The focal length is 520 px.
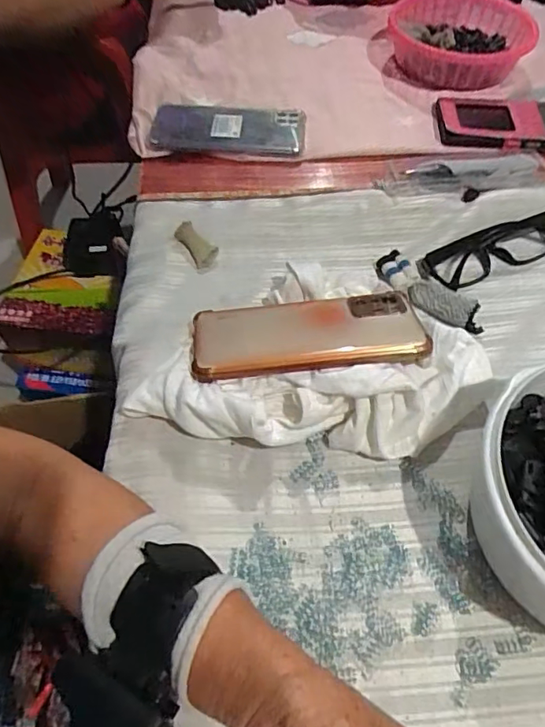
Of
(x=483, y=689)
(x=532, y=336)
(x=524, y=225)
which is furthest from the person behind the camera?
(x=524, y=225)

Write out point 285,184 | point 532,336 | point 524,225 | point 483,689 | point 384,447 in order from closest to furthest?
point 483,689
point 384,447
point 532,336
point 524,225
point 285,184

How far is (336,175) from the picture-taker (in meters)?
0.541

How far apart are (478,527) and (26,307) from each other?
702mm

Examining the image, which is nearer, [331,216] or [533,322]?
[533,322]

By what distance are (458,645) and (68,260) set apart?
802 mm

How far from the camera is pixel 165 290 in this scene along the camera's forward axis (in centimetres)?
44.2

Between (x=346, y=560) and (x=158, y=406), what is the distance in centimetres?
15.5

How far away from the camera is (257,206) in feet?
1.651

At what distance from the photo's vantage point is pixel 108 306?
785mm

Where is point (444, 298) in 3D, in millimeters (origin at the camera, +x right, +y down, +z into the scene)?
(139, -52, 420)

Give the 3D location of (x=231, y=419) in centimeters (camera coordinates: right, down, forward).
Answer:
(-2.6, 3.6, 33.0)

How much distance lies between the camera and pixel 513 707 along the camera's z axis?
27.5 cm

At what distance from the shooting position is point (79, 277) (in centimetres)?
82.8

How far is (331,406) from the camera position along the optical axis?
13.68 inches

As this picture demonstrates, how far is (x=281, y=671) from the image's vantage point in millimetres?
220

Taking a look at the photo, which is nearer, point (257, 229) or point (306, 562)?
point (306, 562)

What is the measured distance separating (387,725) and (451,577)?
113 mm

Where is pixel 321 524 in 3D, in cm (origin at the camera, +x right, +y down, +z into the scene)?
(3.1, 10.2, 32.9)

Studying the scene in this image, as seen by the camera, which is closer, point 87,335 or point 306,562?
point 306,562

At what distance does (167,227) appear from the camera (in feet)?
1.596

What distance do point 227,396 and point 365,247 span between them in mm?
214

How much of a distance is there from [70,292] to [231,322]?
0.518 meters
